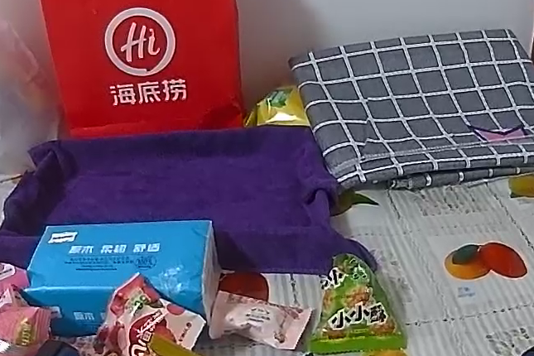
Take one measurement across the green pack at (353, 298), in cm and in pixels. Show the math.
Physical span ≈ 7.5 cm
Opposite edges: (351, 255), (356, 352)
Span in the image = √((356 - 351)² + (352 - 255)²) = 97 px
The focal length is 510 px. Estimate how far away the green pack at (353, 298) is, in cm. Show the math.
Distance from the camera = focal length · physical span / span in the image = 510 · 7.5 / 97 = 39.4 cm
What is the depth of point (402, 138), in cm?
58.4
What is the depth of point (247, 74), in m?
0.703
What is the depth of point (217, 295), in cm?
42.1
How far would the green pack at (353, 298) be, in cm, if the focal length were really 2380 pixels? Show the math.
Distance from the camera = focal length · physical span / span in the image = 2380 · 7.5 / 97 = 184.0 cm
